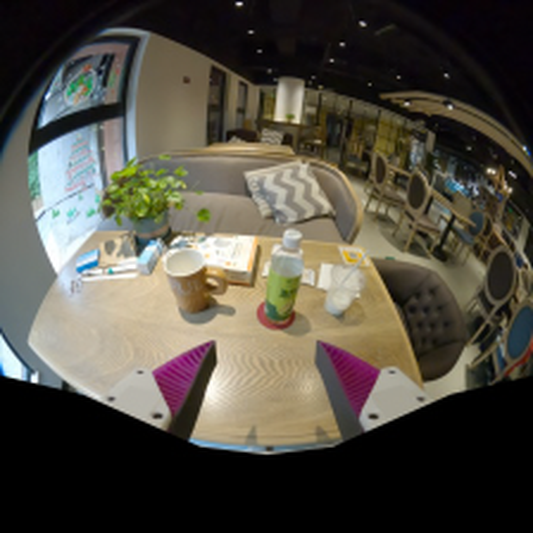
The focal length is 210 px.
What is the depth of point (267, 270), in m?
0.595
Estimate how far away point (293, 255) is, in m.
0.349
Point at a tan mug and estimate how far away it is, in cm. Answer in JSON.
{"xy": [193, 289], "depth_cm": 40.2}
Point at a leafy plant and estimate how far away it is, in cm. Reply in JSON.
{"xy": [136, 193], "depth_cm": 50.3}
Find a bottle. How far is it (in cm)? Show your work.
Pixel: (286, 272)
Edges: (268, 274), (299, 279)
Apparent size = sqrt((299 - 268)**2 + (279 - 274)**2) = 31 px
Actual size ~ 5.5 cm
Distance = focal length * actual size / apparent size = 210 * 5.5 / 31 = 37.3 cm
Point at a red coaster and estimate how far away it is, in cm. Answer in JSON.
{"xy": [262, 317], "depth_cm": 47.0}
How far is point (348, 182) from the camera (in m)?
1.257
